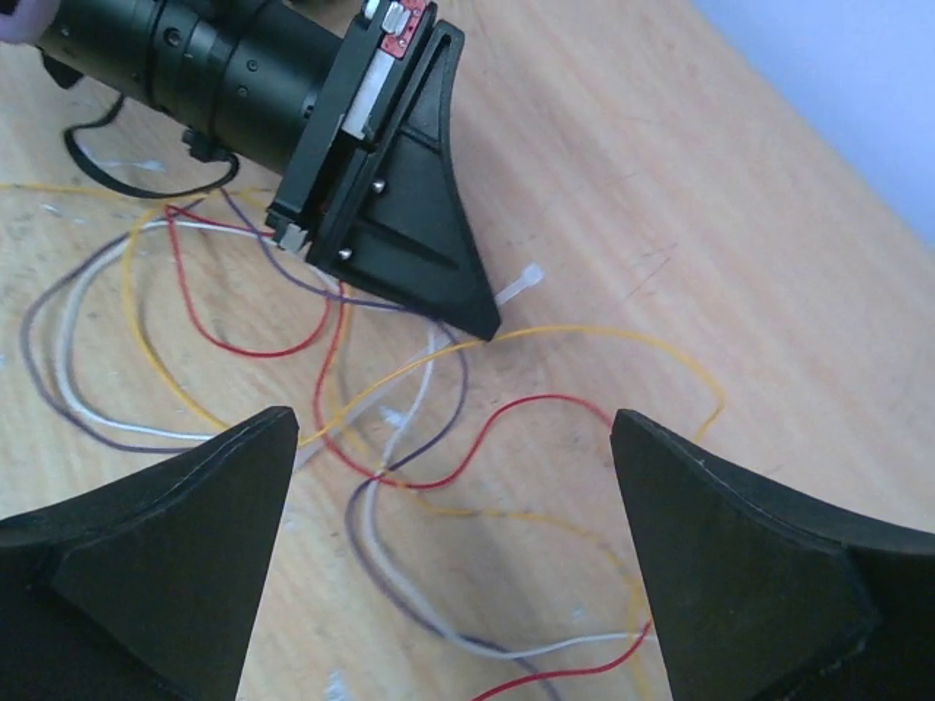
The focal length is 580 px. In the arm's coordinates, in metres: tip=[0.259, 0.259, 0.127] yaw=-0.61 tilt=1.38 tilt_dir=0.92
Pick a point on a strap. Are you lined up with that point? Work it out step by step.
Strap: at (76, 152)
Spot straight below the gripper: (396, 522)
Gap right in the picture: about -0.174 m
Gap up in the picture: about 0.171 m
Picture right, in the arm's axes = (cos(yaw), sin(yaw)) = (cos(-0.61), sin(-0.61)) = (0.820, -0.573)
Picture up, in the arm's axes = (-sin(yaw), cos(yaw)) = (0.573, 0.820)
Move = gap right * picture right + gap up * picture up = -0.174 * (0.820, -0.573) + 0.171 * (0.573, 0.820) = (-0.045, 0.240) m
New position = tip + move = (0.259, 0.259) + (-0.045, 0.240) = (0.214, 0.499) m
Distance to move = sqrt((-0.045)^2 + 0.240^2) = 0.244 m
Lined up (within 0.02 m)? 0.244 >= 0.02, so no
